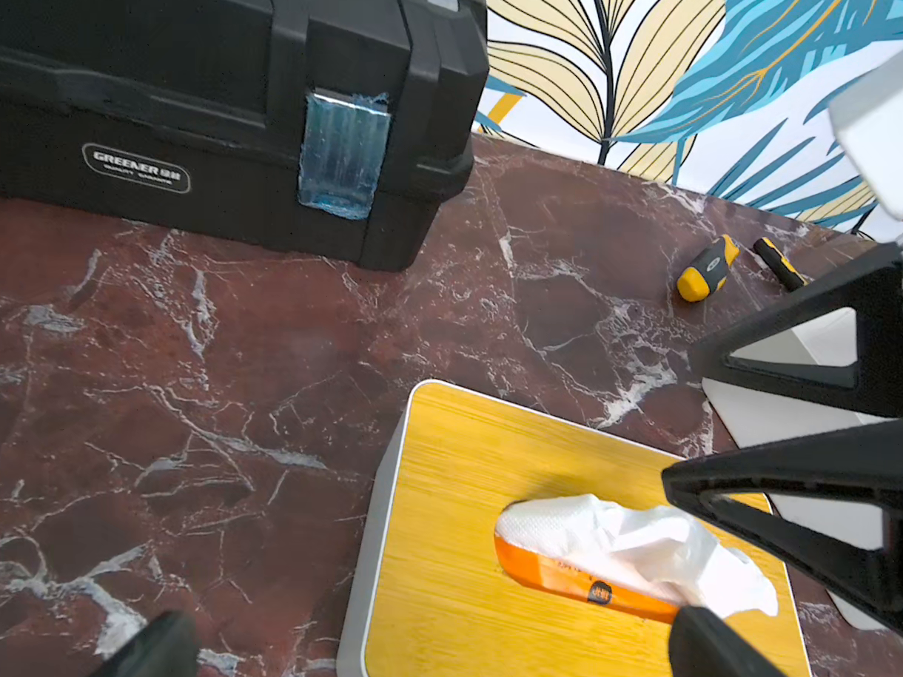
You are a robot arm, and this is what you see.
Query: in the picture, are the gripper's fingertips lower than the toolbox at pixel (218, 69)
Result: yes
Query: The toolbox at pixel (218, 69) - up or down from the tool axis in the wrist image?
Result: up
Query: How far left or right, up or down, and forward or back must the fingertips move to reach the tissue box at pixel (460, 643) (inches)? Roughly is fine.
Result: right 0 in, then down 4 in, then forward 2 in
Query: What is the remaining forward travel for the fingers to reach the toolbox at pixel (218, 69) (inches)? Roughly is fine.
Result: 9 in
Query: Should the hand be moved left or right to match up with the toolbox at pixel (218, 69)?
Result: left
